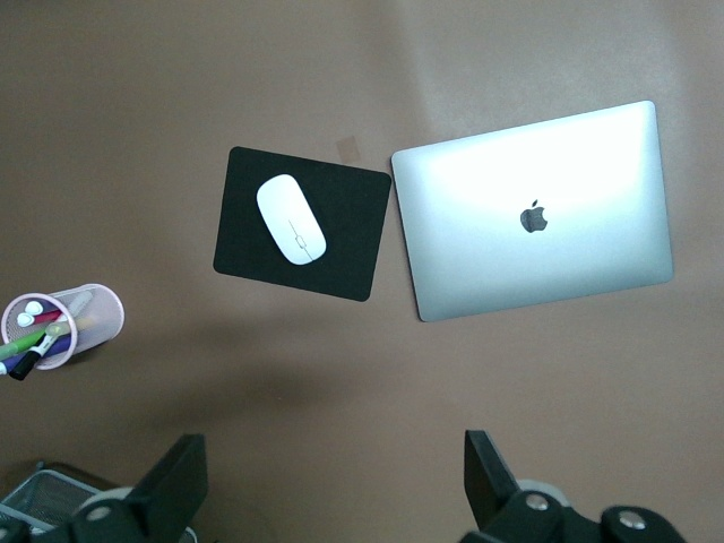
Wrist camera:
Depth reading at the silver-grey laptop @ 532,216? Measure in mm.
516 mm
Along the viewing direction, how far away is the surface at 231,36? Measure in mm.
527 mm
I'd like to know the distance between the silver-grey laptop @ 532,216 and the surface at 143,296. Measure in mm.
507 mm
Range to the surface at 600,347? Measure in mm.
536 mm
